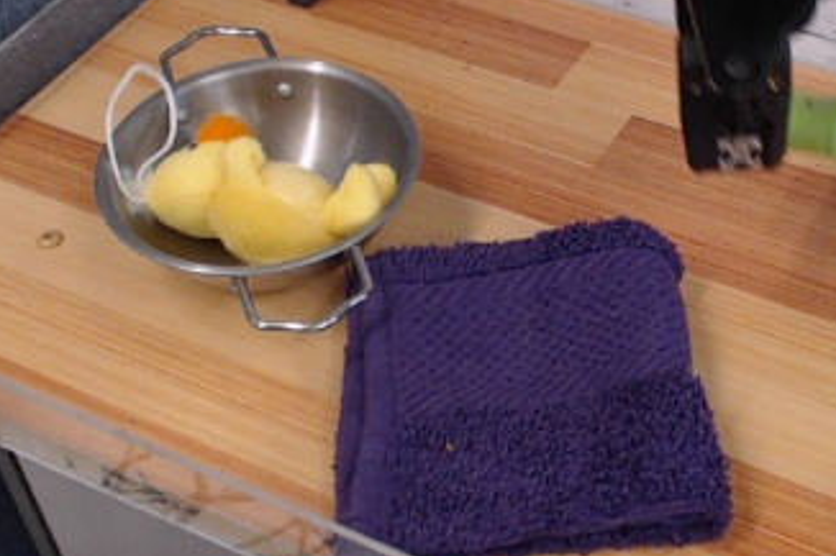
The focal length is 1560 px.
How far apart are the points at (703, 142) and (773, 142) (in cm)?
2.2
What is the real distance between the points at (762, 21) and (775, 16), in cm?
0.3
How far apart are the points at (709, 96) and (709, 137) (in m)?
0.027
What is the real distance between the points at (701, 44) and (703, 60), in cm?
0.6
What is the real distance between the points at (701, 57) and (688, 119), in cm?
2.0
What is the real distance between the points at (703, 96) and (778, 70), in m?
0.020
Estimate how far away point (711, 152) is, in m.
0.428
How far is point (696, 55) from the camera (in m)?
0.394
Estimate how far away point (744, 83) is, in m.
0.366
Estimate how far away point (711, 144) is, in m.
0.426
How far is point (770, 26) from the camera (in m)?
0.376
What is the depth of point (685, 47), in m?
0.396
